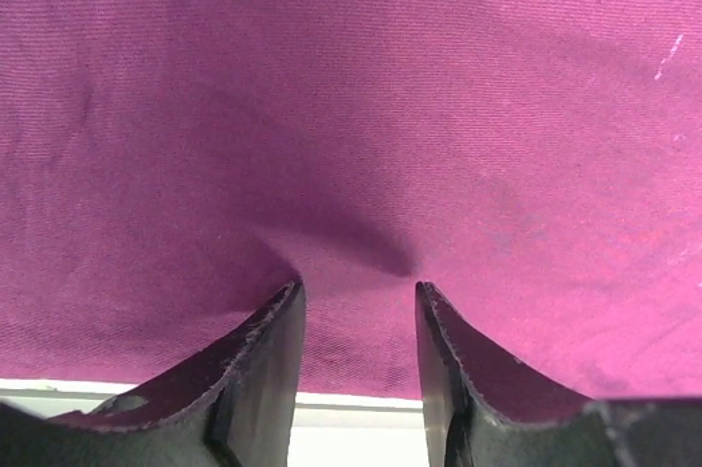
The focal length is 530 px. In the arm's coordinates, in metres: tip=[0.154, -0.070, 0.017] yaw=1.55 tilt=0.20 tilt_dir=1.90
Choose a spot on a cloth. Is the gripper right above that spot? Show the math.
Cloth: pixel (381, 77)
Where the gripper would land: (356, 265)
Offset right in the image ≈ 0.008 m
Offset up in the image ≈ 0.063 m
Image right, in the arm's axes = (cos(yaw), sin(yaw)) = (cos(1.55), sin(1.55)) = (0.021, 1.000)
Image up, in the arm's axes = (-sin(yaw), cos(yaw)) = (-1.000, 0.021)
Move = offset right × image right + offset up × image up = 0.008 × (0.021, 1.000) + 0.063 × (-1.000, 0.021) = (-0.063, 0.009) m
Goal = tip + move = (0.154, -0.070) + (-0.063, 0.009) = (0.091, -0.061) m
Distance to move = √((-0.063)² + 0.009²) = 0.064 m
Lined up (within 0.02 m)? 0.064 ≥ 0.02, so no
